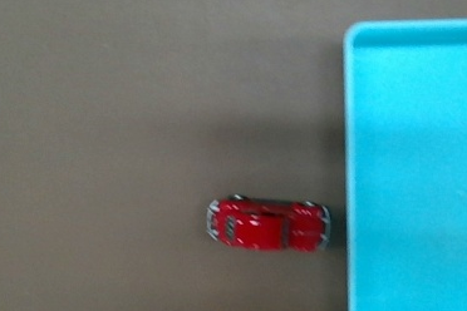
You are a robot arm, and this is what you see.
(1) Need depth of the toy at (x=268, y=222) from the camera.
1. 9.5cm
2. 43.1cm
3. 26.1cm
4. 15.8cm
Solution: 2. 43.1cm
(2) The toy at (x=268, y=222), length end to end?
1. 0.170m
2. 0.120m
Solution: 2. 0.120m
